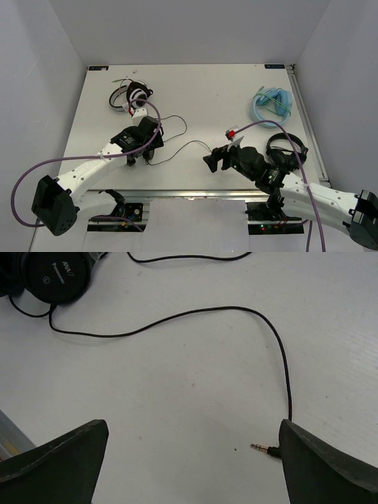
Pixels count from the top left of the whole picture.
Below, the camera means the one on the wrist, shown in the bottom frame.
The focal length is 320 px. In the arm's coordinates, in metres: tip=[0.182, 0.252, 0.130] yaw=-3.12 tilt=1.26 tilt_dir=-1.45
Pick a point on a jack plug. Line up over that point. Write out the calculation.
Jack plug: pixel (264, 449)
Spot straight below the gripper: (239, 464)
Error right in the image ≈ 0.020 m
Error up in the image ≈ 0.011 m
Image right, in the arm's axes = (cos(yaw), sin(yaw)) = (cos(-3.12), sin(-3.12)) = (-1.000, -0.022)
Image up, in the arm's axes = (-sin(yaw), cos(yaw)) = (0.022, -1.000)
Move = error right × image right + error up × image up = 0.020 × (-1.000, -0.022) + 0.011 × (0.022, -1.000) = (-0.020, -0.011) m
Goal = tip + move = (0.182, 0.252) + (-0.020, -0.011) = (0.162, 0.241) m
Distance to move = √((-0.020)² + (-0.011)²) = 0.023 m
Lined up to begin with (within 0.02 m)? 0.023 ≥ 0.02, so no
